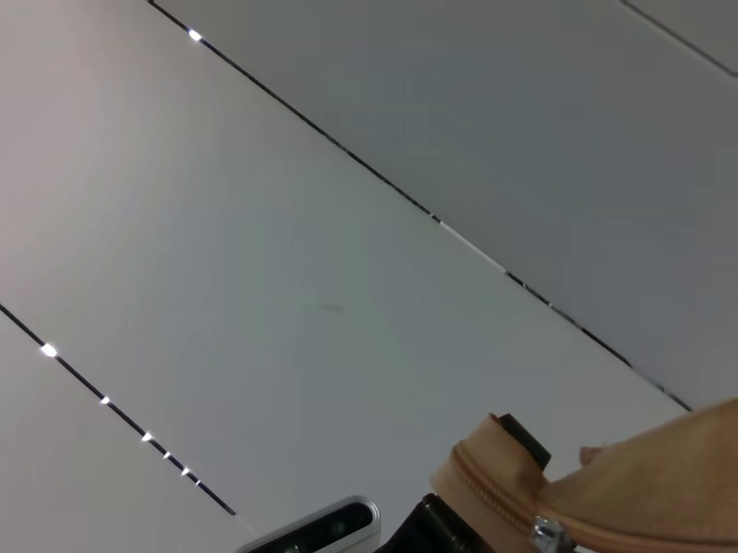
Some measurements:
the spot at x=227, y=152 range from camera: 85 centimetres
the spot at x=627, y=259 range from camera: 66 centimetres
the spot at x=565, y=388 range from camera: 79 centimetres
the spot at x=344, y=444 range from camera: 75 centimetres
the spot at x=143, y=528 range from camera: 72 centimetres
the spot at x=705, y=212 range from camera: 55 centimetres
